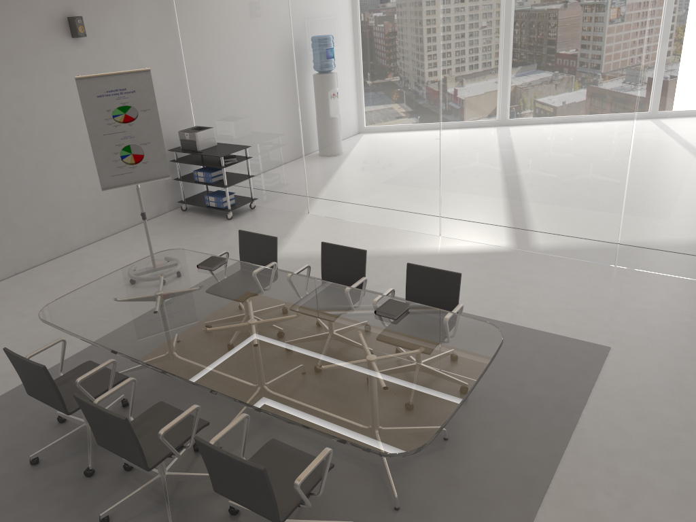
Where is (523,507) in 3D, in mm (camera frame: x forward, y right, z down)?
(3303, 959, 1350)

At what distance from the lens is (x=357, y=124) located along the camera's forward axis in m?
6.94

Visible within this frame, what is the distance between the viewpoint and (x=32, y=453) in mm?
3952

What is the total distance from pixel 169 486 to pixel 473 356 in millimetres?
1964

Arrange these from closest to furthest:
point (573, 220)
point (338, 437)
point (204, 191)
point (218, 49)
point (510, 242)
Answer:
1. point (338, 437)
2. point (573, 220)
3. point (510, 242)
4. point (218, 49)
5. point (204, 191)

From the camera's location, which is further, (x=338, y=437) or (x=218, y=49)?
(x=218, y=49)

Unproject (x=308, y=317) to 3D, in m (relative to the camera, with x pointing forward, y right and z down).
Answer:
(3.92, -0.25, 0.36)

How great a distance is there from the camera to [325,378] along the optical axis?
129 inches

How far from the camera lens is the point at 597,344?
470cm

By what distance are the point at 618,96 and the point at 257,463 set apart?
173 inches

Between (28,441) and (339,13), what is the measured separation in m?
5.05

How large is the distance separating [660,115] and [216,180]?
16.9ft

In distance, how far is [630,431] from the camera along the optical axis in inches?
149

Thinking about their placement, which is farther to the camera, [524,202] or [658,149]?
[524,202]

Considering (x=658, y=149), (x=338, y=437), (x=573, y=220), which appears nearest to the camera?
(x=338, y=437)

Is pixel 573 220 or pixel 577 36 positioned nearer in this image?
pixel 577 36

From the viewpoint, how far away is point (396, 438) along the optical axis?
2.81m

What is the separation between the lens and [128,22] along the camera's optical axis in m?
7.27

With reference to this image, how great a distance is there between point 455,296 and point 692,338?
2022 mm

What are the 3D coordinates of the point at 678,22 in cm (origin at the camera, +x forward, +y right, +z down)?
(489, 268, -194)

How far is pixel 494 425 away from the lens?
154 inches

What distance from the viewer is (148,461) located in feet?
10.5

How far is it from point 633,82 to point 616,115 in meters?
0.31
